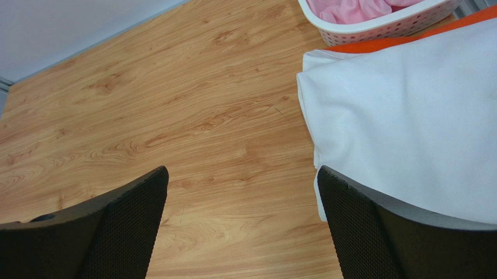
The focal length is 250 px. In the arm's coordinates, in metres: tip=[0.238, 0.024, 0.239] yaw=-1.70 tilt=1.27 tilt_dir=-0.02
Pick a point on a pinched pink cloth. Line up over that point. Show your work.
Pinched pink cloth: at (340, 16)
Where the gripper would land: (304, 206)
Gap right in the image ≈ 0.083 m
Gap up in the image ≈ 0.242 m
Image right, in the arm's axes = (cos(yaw), sin(yaw)) = (cos(-1.70), sin(-1.70)) = (-0.129, -0.992)
Image up, in the arm's axes = (-sin(yaw), cos(yaw)) = (0.992, -0.129)
Move = gap right × image right + gap up × image up = 0.083 × (-0.129, -0.992) + 0.242 × (0.992, -0.129) = (0.229, -0.114) m
Target = tip + move = (0.238, 0.024) + (0.229, -0.114) = (0.467, -0.090) m
Length of the move = √(0.229² + (-0.114)²) = 0.256 m
Already lined up (within 0.02 m)? 0.256 ≥ 0.02, so no
